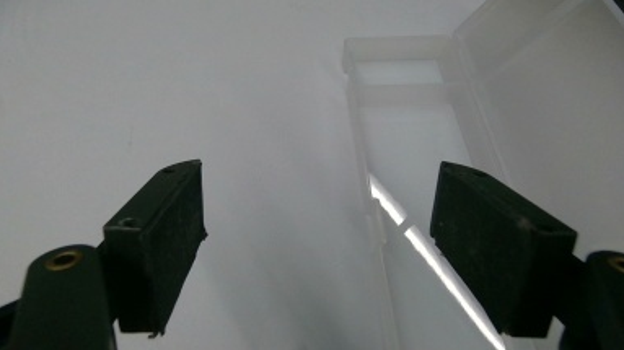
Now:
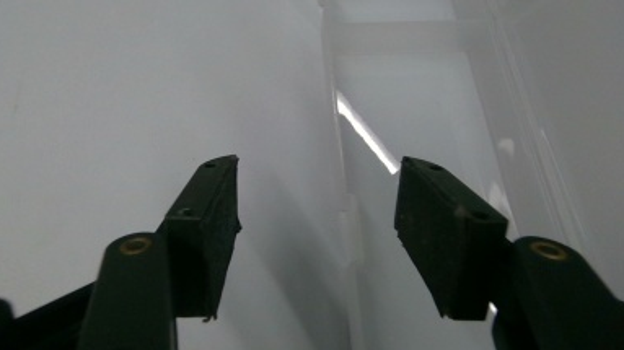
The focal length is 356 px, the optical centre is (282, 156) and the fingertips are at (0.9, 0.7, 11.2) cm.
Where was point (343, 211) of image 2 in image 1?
[369, 214]
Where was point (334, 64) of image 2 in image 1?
[357, 113]
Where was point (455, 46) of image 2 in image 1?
[443, 101]
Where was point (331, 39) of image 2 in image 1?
[354, 96]
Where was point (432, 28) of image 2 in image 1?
[427, 89]
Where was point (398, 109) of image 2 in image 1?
[404, 147]
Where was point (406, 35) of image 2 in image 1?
[408, 93]
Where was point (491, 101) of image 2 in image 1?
[471, 142]
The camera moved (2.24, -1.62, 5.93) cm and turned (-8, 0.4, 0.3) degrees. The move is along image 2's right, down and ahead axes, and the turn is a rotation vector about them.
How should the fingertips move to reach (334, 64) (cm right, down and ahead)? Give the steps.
Match in image 1: (357, 113)
Lens distortion: small
With the camera's turn undone = (357, 113) rotated by (8, -0.4, -0.3) degrees = (356, 61)
Disparity in x = 356 - 334 = 22 px
Pixels from centre = 356 - 282 = 74 px
Depth = (focal length * move right - pixels from centre * move ahead) / disparity = (356 * 2.24 - 74 * 5.93) / 22 = (797.44 - 438.82) / 22 = 358.62 / 22 = 16.3 cm
Right of the camera = (x - centre x) * depth / focal length = (334 - 282) * 16.3 / 356 = 2.4 cm
Down from the camera = (y - centre y) * depth / focal length = (64 - 156) * 16.3 / 356 = -4.2 cm
Offset = (right, down, depth) - fingertips = (2.4, -4.2, 16.3) - (0.9, 0.7, 11.2) = (1.5, -4.9, 5.1) cm
Between the fingers? no
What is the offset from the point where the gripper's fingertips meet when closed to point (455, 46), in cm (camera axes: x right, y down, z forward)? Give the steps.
Match in image 1: (443, 101)
Lens distortion: small
With the camera's turn undone = (443, 101) rotated by (8, -0.4, -0.3) degrees = (445, 48)
Disparity in x = 445 - 455 = -10 px
Pixels from centre = 445 - 282 = 163 px
Depth = (focal length * move right - pixels from centre * move ahead) / disparity = (356 * 2.24 - 163 * 5.93) / (-10) = (797.44 - 966.59) / (-10) = -169.15 / (-10) = 16.9 cm
Right of the camera = (x - centre x) * depth / focal length = (455 - 282) * 16.9 / 356 = 8.2 cm
Down from the camera = (y - centre y) * depth / focal length = (46 - 156) * 16.9 / 356 = -5.2 cm
Offset = (right, down, depth) - fingertips = (8.2, -5.2, 16.9) - (0.9, 0.7, 11.2) = (7.3, -5.9, 5.7) cm
Between the fingers? no
